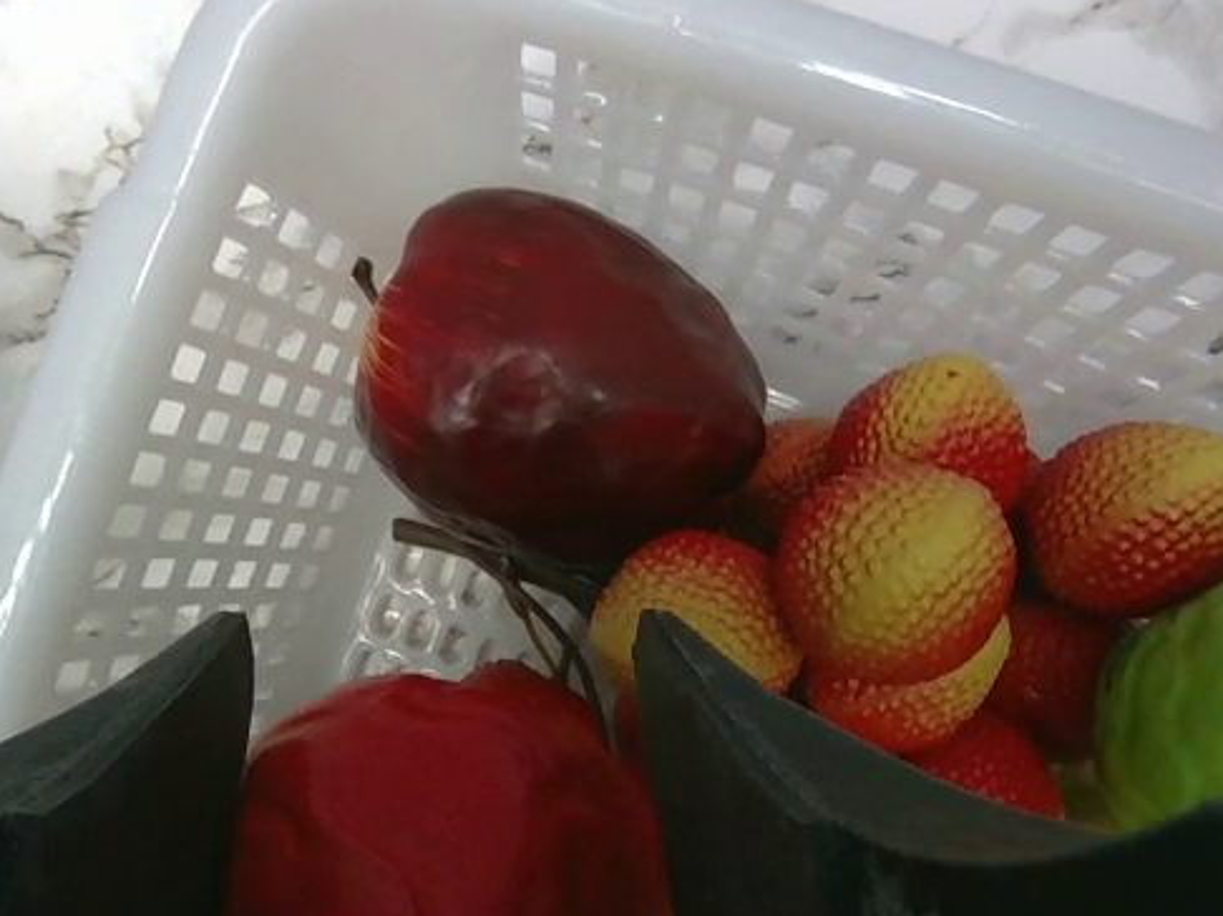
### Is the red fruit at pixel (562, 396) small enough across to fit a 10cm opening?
Yes.

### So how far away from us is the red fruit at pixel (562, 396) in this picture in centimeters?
The image puts the red fruit at pixel (562, 396) at a depth of 18.0cm.

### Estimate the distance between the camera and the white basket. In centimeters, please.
In camera coordinates, the white basket has a depth of 16.6cm.

